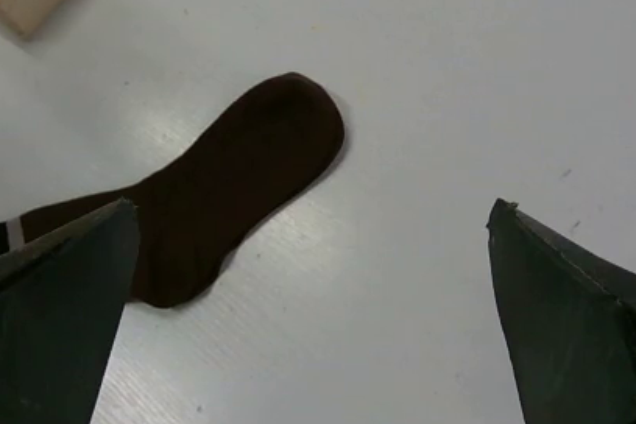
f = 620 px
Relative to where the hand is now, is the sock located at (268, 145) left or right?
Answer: left
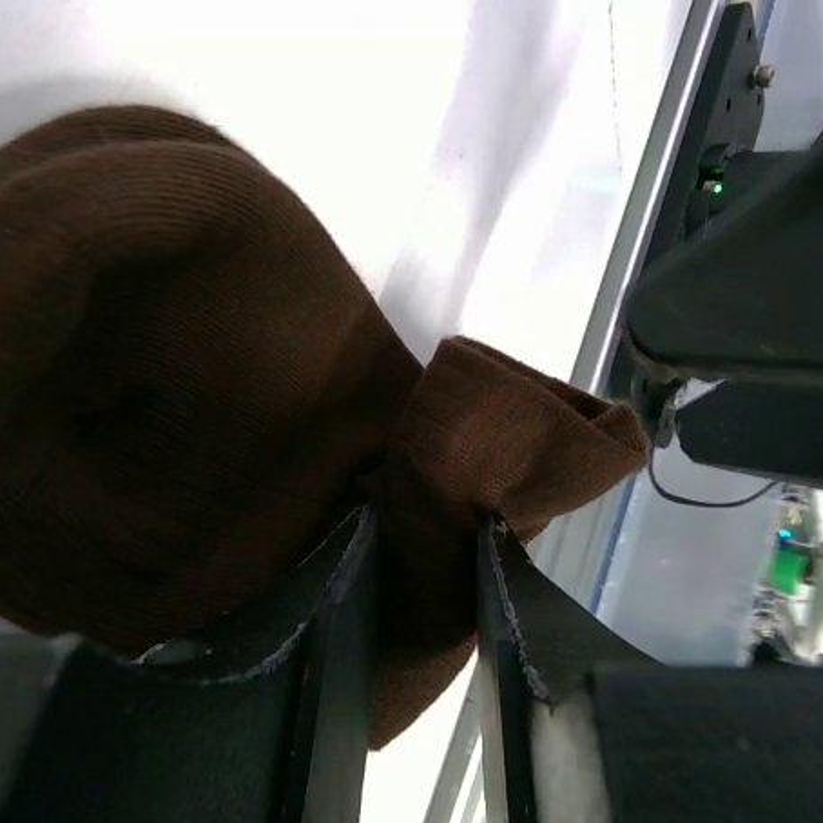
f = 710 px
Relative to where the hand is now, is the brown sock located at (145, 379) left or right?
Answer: left
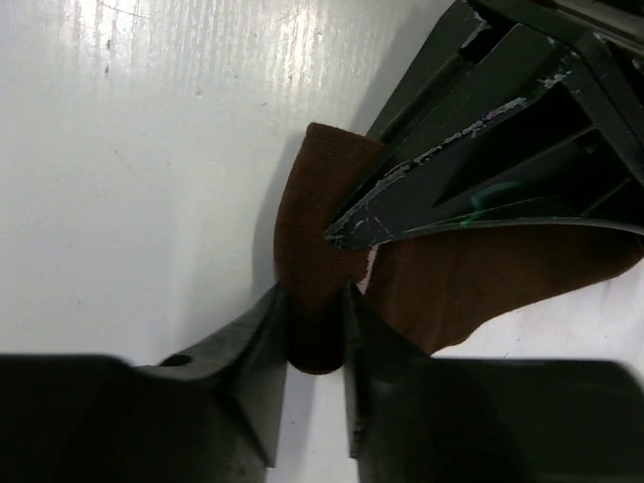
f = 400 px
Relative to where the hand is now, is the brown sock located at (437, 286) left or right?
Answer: right
